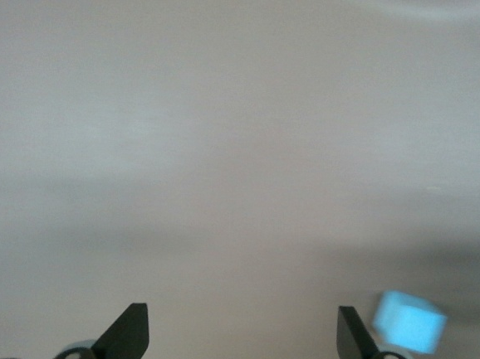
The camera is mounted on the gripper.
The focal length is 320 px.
distance from fingertips to the blue block?
A: 606 millimetres
B: 977 millimetres
C: 1575 millimetres
D: 376 millimetres
D
